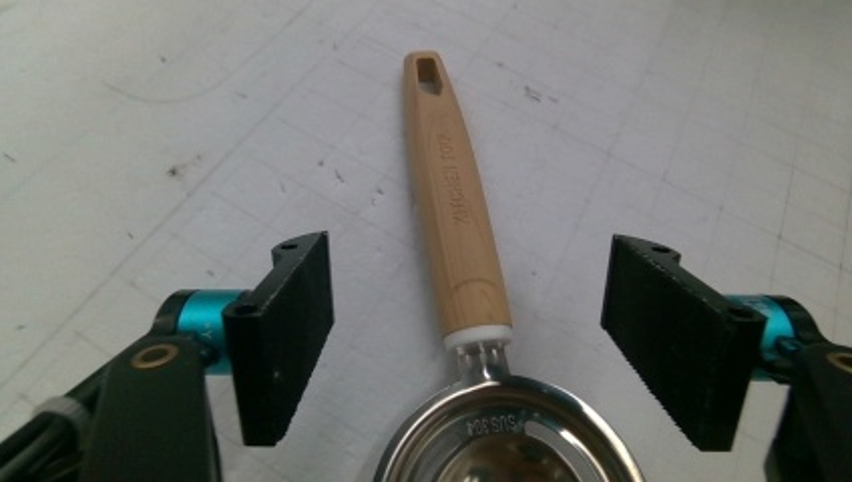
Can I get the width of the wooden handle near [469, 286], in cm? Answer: 2.2 cm.
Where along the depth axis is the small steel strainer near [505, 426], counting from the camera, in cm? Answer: 12.0 cm.
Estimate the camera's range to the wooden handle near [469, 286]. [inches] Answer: 5.0 in.
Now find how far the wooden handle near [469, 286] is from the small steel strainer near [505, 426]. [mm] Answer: 40 mm.
